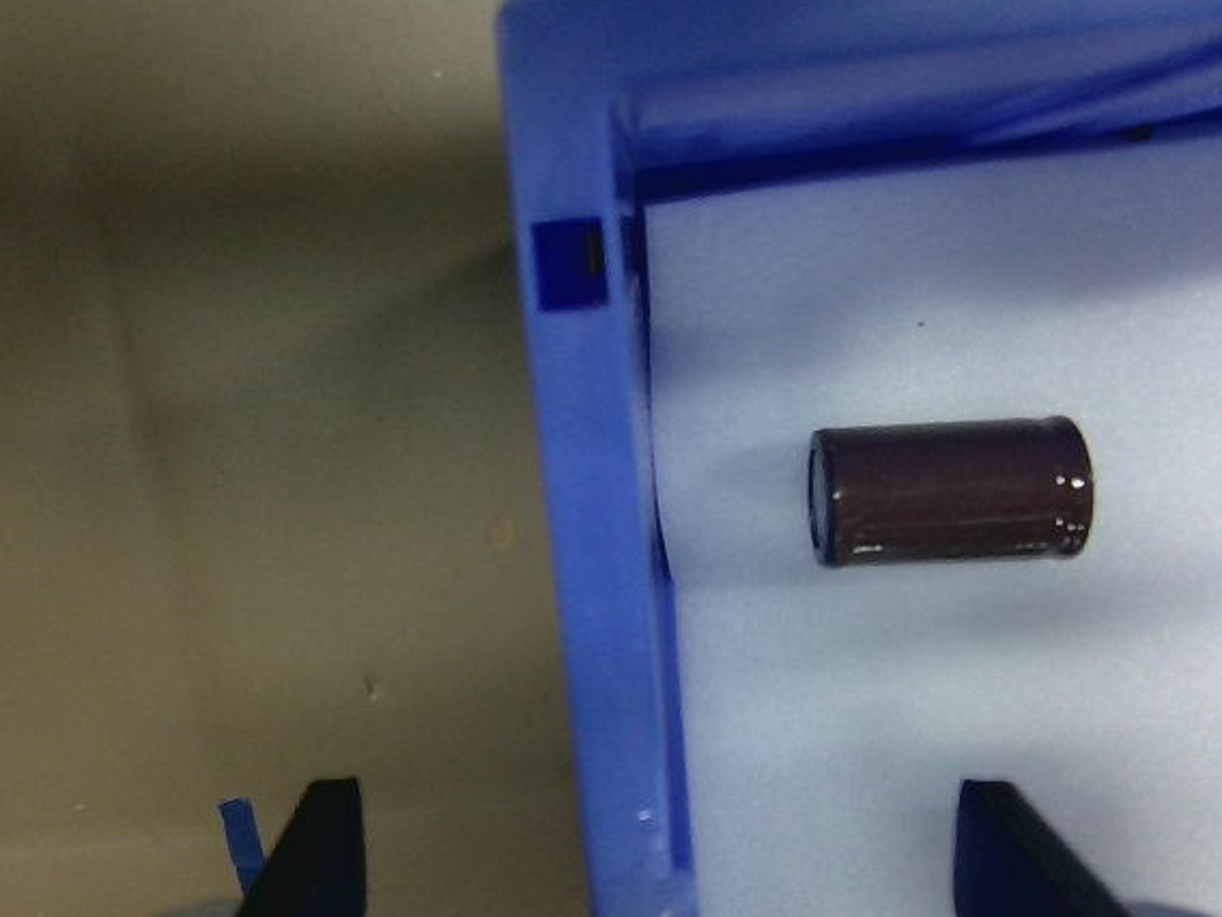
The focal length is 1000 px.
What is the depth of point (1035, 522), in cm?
19.3
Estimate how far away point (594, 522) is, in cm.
11.6
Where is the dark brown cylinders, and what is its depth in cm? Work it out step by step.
Location: (949, 491)
Opposite edges: (947, 423), (954, 561)
Apparent span = √((954 − 947)² + (561 − 423)²) = 138 px
Actual span ≈ 2.8 cm
Distance = focal length × actual span / apparent span = 1000 × 2.8 / 138 = 20.3 cm
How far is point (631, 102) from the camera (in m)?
0.11
